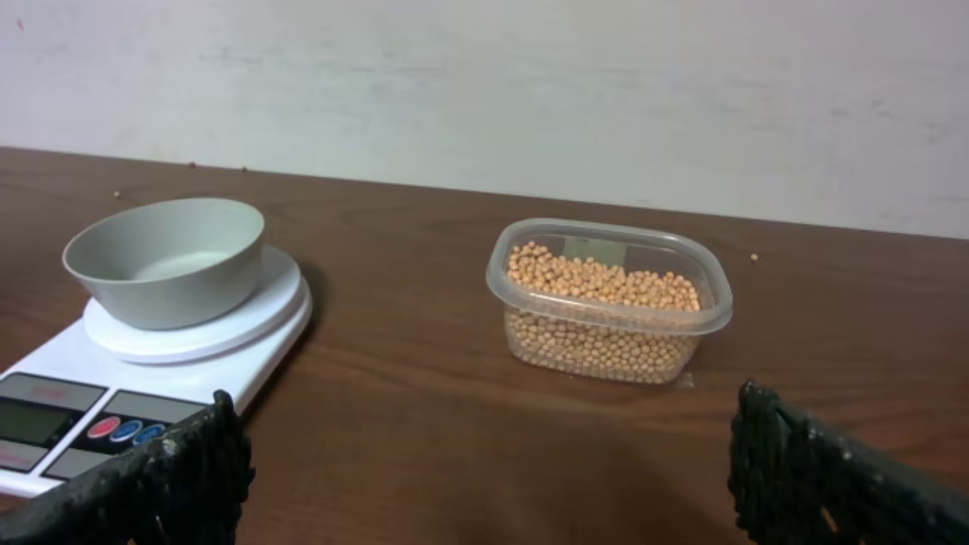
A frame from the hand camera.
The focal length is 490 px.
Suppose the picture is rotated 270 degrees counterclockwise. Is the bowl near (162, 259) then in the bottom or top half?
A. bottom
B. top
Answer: B. top
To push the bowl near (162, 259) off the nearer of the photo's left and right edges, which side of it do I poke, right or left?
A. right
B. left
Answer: A. right
